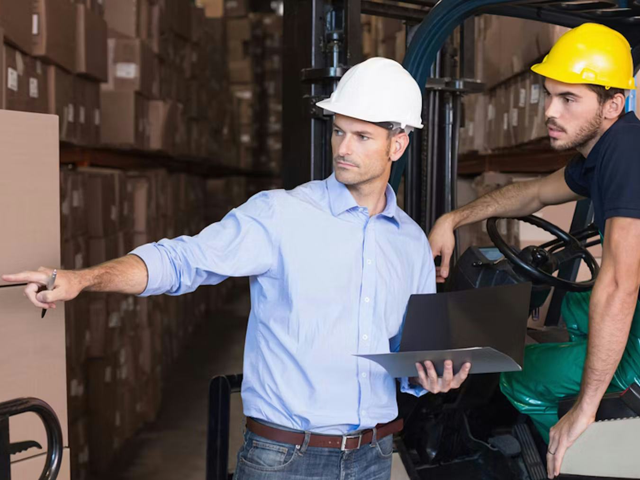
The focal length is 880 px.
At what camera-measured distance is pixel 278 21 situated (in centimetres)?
1094

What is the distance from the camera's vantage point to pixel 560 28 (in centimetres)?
381

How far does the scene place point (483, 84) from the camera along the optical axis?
3343 millimetres

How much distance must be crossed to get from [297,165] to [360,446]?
150 cm

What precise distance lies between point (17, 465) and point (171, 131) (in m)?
4.69

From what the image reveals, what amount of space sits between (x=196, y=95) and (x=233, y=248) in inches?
245

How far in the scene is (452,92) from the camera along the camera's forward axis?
328 cm

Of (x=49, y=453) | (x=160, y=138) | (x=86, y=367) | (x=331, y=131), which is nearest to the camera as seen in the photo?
(x=49, y=453)

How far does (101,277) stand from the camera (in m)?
1.72

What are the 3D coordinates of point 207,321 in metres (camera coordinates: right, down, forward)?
(-1.26, 0.91, 9.88)

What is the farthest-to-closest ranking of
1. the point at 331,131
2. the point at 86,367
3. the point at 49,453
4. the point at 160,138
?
the point at 160,138, the point at 86,367, the point at 331,131, the point at 49,453

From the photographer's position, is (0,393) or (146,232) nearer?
(0,393)

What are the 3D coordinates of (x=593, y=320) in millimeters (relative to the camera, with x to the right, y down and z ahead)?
(637, 187, 2009)

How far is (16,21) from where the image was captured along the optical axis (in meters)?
3.59

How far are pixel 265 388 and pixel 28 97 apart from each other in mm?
2365

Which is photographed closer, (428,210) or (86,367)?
(428,210)

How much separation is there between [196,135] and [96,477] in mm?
3722

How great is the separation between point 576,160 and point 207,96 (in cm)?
636

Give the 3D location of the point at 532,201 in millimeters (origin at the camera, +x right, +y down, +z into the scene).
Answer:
(697, -128, 2845)

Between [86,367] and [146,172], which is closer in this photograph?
[86,367]

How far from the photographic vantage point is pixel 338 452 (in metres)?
1.99

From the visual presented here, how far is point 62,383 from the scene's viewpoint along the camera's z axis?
226 centimetres

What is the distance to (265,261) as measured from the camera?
6.45 feet
